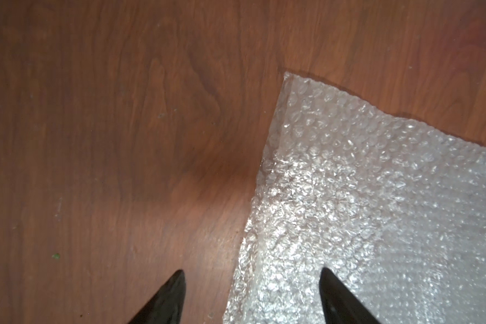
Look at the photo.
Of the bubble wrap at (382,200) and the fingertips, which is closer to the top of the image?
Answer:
the bubble wrap at (382,200)
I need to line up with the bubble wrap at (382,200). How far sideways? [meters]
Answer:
0.111 meters right
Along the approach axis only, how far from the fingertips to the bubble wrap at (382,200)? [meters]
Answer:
about 0.070 meters
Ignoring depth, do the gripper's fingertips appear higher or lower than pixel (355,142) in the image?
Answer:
lower
